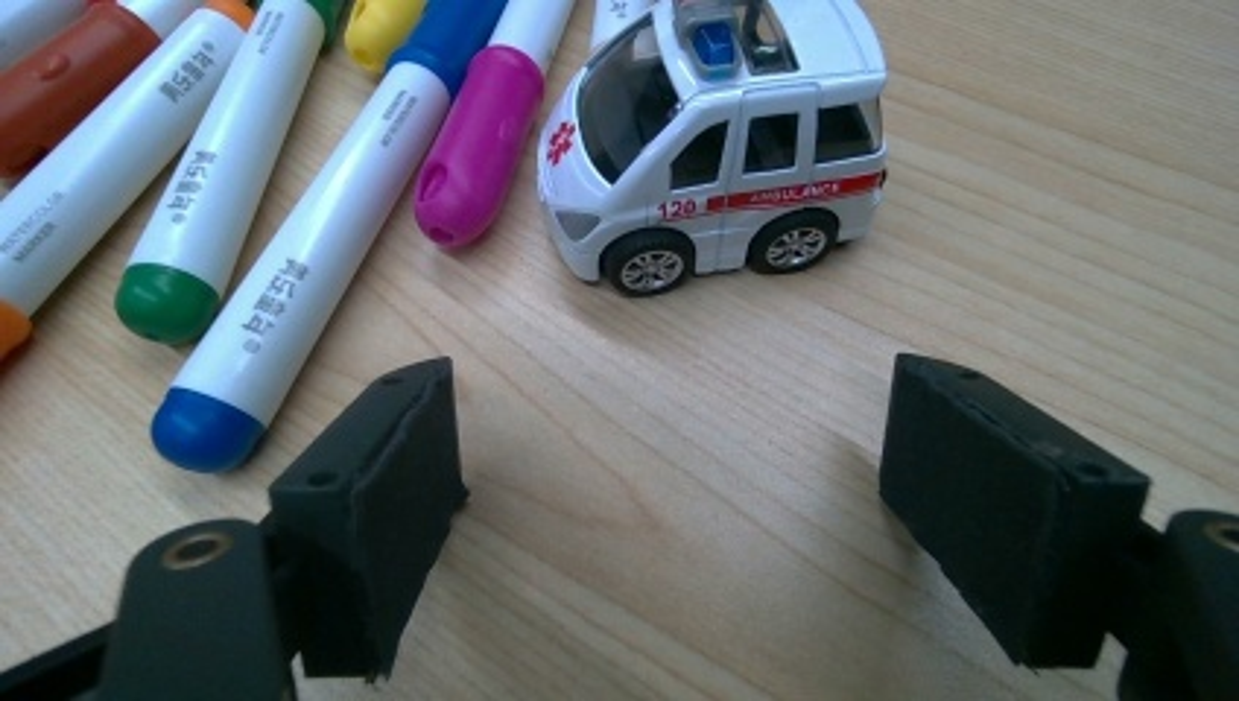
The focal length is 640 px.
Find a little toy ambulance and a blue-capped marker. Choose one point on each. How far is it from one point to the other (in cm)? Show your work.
Little toy ambulance: at (711, 147), depth: about 10.3 cm
Blue-capped marker: at (244, 366), depth: about 10.1 cm
Difference across the image: about 8.3 cm
Depth difference = 10.3 - 10.1 = 0.2 cm
Distance = sqrt(difference across the image^2 + depth difference^2) = sqrt(8.3^2 + 0.2^2) = 8.3 cm
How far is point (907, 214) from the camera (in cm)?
13.5
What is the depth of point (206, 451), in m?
0.097
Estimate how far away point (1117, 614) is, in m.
0.061
